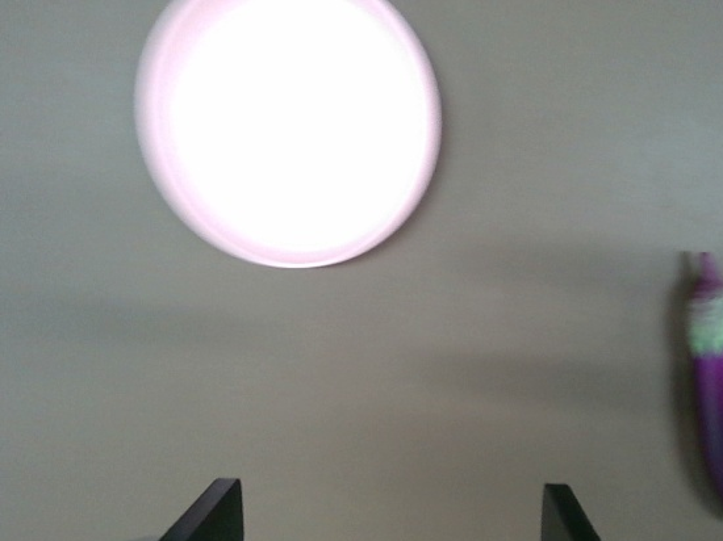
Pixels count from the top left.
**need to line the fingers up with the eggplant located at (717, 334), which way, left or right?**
right

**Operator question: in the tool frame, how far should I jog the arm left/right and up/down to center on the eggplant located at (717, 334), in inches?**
right: 8.8 inches; up: 1.3 inches

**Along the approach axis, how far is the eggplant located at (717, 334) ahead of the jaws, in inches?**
about 8.3 inches

